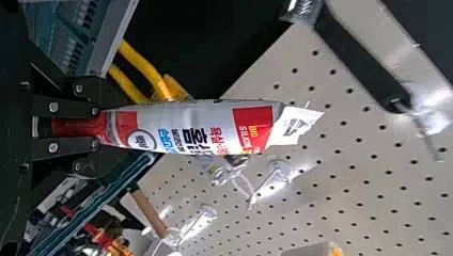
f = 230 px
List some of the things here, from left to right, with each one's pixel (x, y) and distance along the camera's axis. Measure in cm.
- yellow handled tool: [167, 89]; 25.4 cm
- metal pegboard hook: [208, 211]; 44.1 cm
- metal pegboard hook: [280, 168]; 33.7 cm

